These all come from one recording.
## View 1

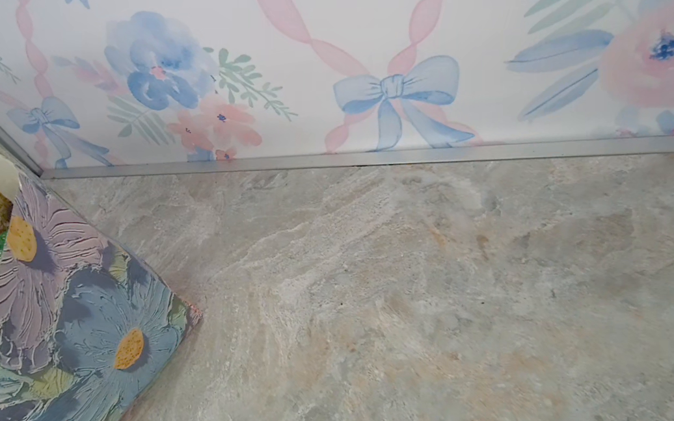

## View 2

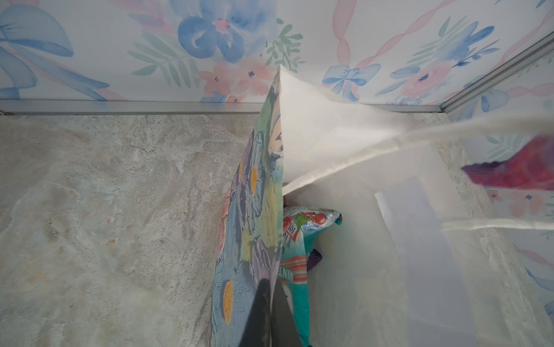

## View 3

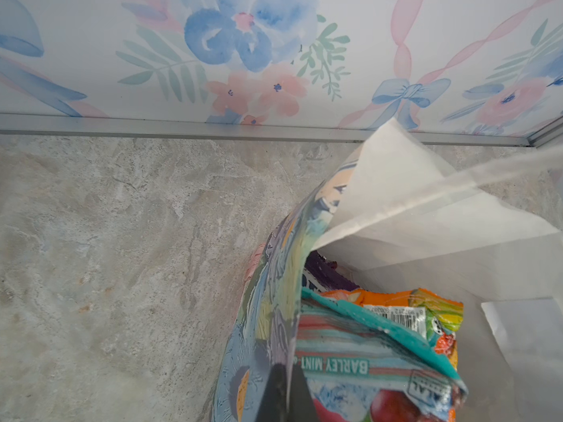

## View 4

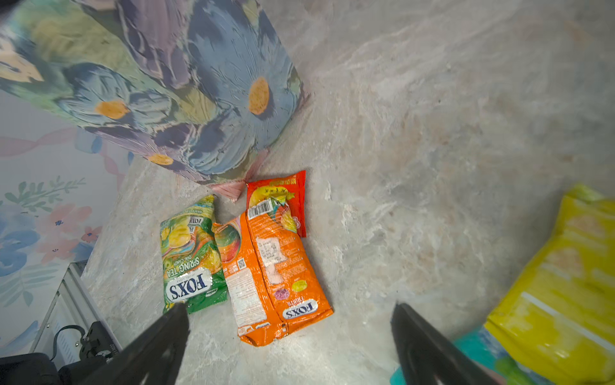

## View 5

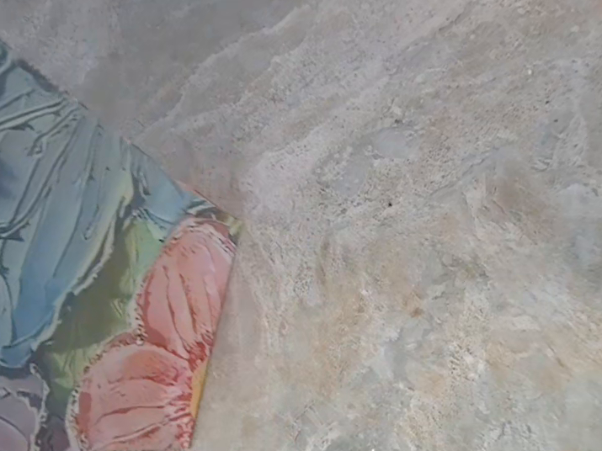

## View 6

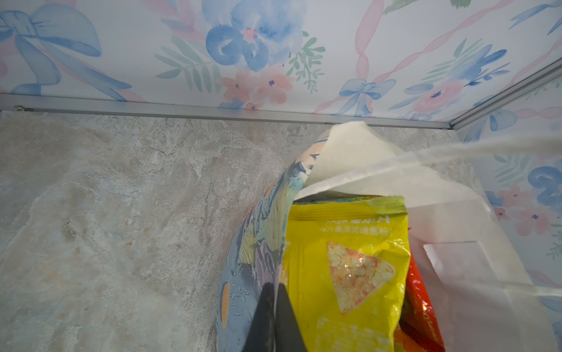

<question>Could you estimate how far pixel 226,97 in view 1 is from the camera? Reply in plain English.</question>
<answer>The distance from the camera to pixel 226,97 in view 1 comes out to 0.585 m.</answer>
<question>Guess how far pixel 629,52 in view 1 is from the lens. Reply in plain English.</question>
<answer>The distance from the camera to pixel 629,52 in view 1 comes out to 0.467 m.</answer>
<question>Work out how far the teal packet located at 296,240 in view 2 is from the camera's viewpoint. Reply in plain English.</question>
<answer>From the lens, the teal packet located at 296,240 in view 2 is about 0.194 m away.</answer>
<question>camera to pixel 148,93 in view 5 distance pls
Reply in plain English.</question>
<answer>The scene depth at pixel 148,93 in view 5 is 0.353 m.</answer>
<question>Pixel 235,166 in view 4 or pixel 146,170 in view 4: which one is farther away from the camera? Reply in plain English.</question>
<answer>Between pixel 146,170 in view 4 and pixel 235,166 in view 4, the one that lies farther from the camera is pixel 146,170 in view 4.</answer>
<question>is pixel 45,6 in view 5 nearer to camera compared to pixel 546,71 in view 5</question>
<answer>No.</answer>
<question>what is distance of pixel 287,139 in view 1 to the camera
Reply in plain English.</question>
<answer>The scene depth at pixel 287,139 in view 1 is 0.622 m.</answer>
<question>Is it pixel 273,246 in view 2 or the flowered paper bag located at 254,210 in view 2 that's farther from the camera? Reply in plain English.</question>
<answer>Of pixel 273,246 in view 2 and the flowered paper bag located at 254,210 in view 2, the one with the larger depth is the flowered paper bag located at 254,210 in view 2.</answer>
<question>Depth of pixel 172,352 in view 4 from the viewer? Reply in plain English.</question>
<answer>The estimated depth of pixel 172,352 in view 4 from the camera is 0.082 m.</answer>
